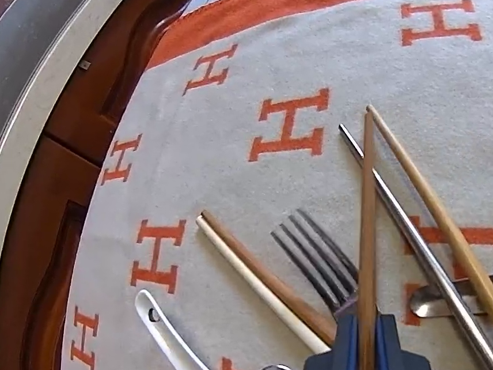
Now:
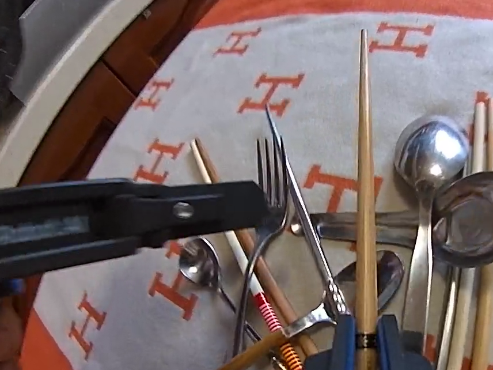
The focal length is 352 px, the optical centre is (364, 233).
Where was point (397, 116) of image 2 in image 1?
[491, 124]
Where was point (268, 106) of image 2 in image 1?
[293, 143]
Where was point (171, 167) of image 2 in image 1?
[179, 258]
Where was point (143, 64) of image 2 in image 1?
[96, 125]
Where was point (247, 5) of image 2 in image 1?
[206, 23]
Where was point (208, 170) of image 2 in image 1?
[238, 254]
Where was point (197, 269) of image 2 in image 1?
out of view
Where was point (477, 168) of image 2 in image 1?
out of view
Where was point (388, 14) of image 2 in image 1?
out of view
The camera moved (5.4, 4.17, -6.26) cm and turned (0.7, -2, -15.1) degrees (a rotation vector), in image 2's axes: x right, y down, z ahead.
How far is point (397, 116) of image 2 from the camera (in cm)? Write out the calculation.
In image 1: (491, 124)
Lens distortion: too large to triangulate
Depth: about 20.9 cm
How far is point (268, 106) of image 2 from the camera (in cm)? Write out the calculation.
In image 1: (293, 143)
Lens distortion: too large to triangulate
Depth: about 24.4 cm
